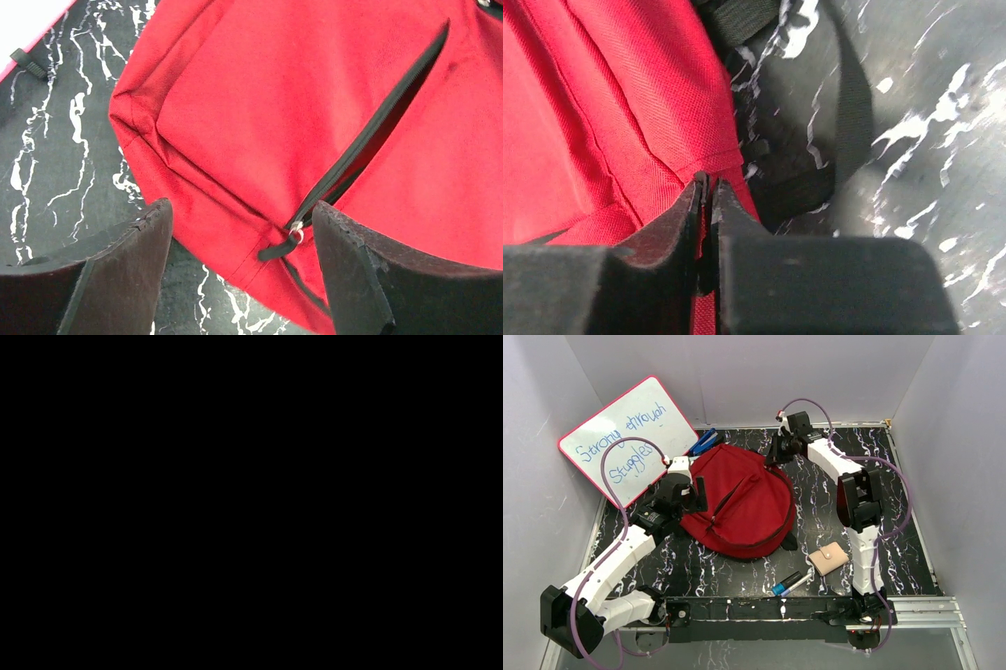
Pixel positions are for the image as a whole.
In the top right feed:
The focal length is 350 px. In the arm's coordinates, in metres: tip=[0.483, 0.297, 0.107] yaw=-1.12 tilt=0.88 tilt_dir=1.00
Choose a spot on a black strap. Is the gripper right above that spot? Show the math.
Black strap: pixel (851, 94)
Going straight down, the gripper lands at: (784, 155)
Error right in the picture: about 0.039 m
Error up in the picture: about 0.039 m
Picture right, in the arm's axes = (cos(yaw), sin(yaw)) = (cos(-1.12), sin(-1.12)) = (0.436, -0.900)
Picture up, in the arm's axes = (-sin(yaw), cos(yaw)) = (0.900, 0.436)
Move = error right * picture right + error up * picture up = 0.039 * (0.436, -0.900) + 0.039 * (0.900, 0.436) = (0.052, -0.018) m
New position = tip + move = (0.483, 0.297) + (0.052, -0.018) = (0.535, 0.279) m
Distance to move = sqrt(0.052^2 + (-0.018)^2) = 0.055 m
Lined up (within 0.02 m)? 0.055 >= 0.02, so no
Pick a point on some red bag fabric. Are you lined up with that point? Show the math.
Red bag fabric: pixel (562, 111)
Going straight down, the gripper lands at: (784, 155)
Error right in the picture: about -0.095 m
Error up in the picture: about 0.031 m
Picture right, in the arm's axes = (cos(yaw), sin(yaw)) = (cos(-1.12), sin(-1.12)) = (0.436, -0.900)
Picture up, in the arm's axes = (-sin(yaw), cos(yaw)) = (0.900, 0.436)
Move = error right * picture right + error up * picture up = -0.095 * (0.436, -0.900) + 0.031 * (0.900, 0.436) = (-0.014, 0.099) m
New position = tip + move = (0.483, 0.297) + (-0.014, 0.099) = (0.469, 0.396) m
Distance to move = sqrt((-0.014)^2 + 0.099^2) = 0.100 m
Lined up (within 0.02 m)? 0.100 >= 0.02, so no
